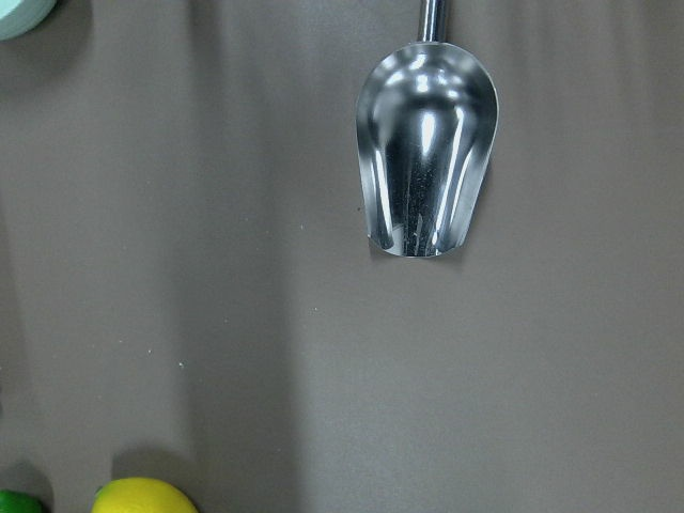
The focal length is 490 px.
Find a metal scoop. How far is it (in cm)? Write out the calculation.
Location: (429, 106)
Edges: (357, 128), (495, 128)
Size in the image = 495 - 357 = 138 px
Physical size: about 9.3 cm
Distance from the camera = focal length * physical size / size in the image = 490 * 9.3 / 138 = 33.0 cm
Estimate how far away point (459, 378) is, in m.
0.370
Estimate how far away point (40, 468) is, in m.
0.389
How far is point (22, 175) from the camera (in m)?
0.389
